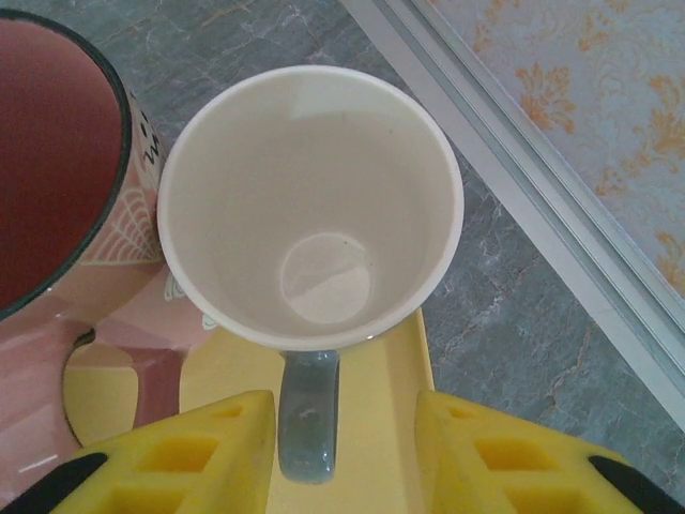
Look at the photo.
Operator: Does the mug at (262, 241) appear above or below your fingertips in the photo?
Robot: above
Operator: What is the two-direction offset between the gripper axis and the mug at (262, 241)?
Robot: left 3.0 cm, up 1.2 cm
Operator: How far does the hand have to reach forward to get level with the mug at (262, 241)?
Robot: 6.6 cm
